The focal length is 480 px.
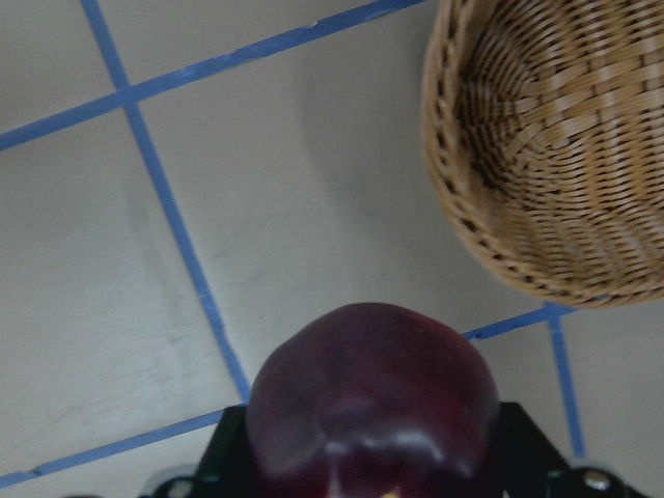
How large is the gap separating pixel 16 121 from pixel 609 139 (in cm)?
38.7

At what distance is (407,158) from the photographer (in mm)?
324

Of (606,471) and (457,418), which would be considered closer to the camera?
(606,471)

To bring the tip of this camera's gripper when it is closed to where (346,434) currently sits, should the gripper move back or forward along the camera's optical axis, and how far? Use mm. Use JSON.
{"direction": "back", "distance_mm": 32}

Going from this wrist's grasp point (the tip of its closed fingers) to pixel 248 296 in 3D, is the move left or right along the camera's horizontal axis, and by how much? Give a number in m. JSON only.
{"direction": "left", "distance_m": 0.073}

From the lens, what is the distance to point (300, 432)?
0.434ft

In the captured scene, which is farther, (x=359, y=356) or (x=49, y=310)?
(x=49, y=310)

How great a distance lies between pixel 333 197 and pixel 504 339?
167 millimetres

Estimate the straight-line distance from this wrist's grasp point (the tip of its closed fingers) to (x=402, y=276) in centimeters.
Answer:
19.2

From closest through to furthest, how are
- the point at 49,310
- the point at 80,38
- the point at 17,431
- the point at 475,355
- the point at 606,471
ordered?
the point at 606,471 → the point at 475,355 → the point at 80,38 → the point at 49,310 → the point at 17,431

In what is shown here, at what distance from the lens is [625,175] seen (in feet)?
1.07

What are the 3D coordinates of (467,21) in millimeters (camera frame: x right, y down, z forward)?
(67, -115, 244)

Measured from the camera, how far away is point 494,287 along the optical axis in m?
0.35

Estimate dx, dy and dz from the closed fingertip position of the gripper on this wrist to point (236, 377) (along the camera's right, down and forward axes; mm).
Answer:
(-85, 38, 199)

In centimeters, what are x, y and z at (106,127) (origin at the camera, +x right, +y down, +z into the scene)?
(-14.7, -7.9, 31.1)

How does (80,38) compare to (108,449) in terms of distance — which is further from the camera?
(108,449)

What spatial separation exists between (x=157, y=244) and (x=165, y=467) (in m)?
0.18

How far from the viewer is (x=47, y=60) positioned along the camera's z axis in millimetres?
300

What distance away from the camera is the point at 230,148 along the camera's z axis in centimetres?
31.8

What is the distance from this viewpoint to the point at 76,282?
336 millimetres

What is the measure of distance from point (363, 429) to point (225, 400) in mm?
261

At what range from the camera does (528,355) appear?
365 millimetres

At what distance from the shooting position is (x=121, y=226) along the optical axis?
12.90 inches

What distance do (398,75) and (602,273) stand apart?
17.6 cm

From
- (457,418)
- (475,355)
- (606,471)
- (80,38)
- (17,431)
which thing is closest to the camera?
(606,471)

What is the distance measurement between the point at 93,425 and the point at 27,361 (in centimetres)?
6.8

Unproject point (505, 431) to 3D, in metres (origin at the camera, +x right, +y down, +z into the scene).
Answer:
(0.048, 0.051, 0.135)
